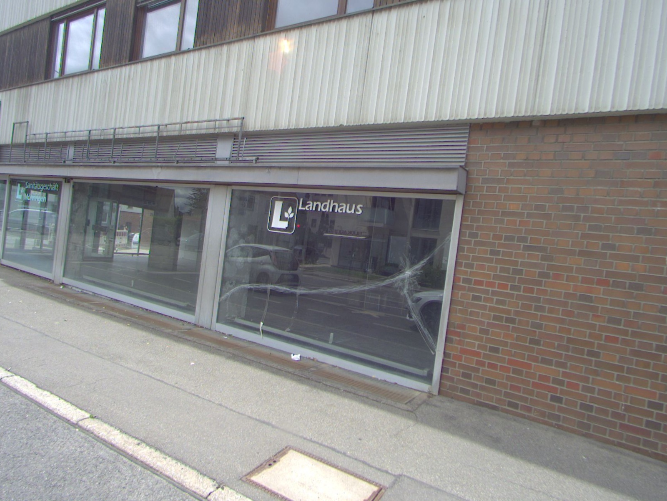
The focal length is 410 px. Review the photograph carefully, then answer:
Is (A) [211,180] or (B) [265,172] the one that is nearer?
(B) [265,172]

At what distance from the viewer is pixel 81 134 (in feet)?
28.5

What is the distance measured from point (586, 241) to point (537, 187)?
69 centimetres

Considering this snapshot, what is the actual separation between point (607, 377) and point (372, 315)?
635 cm

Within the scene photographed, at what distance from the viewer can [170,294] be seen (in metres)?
8.99

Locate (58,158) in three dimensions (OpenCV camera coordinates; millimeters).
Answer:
(-6293, -2020, 9275)

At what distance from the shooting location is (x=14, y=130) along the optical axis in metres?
10.3

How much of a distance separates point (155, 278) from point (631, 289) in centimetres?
1064

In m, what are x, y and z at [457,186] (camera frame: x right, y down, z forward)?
(1.30, -0.65, 4.39)

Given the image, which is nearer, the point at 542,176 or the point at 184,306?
the point at 542,176

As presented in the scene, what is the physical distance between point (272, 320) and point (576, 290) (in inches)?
193

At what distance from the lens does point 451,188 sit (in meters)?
4.42

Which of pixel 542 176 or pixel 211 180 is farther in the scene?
pixel 211 180

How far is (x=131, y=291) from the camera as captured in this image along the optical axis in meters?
7.99

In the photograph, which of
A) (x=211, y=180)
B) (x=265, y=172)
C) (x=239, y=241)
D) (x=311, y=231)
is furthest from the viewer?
(x=311, y=231)

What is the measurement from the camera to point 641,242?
3.87 metres

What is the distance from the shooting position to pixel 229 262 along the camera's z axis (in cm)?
663

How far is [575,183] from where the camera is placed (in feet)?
13.8

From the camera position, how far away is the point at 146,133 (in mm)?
7359

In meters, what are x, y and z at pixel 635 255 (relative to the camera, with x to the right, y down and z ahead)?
(2.78, 0.05, 3.89)

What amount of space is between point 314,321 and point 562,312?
4.81 meters

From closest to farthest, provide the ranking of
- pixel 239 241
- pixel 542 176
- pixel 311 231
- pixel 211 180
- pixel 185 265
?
1. pixel 542 176
2. pixel 211 180
3. pixel 239 241
4. pixel 185 265
5. pixel 311 231

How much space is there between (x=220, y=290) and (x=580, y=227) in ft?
16.2
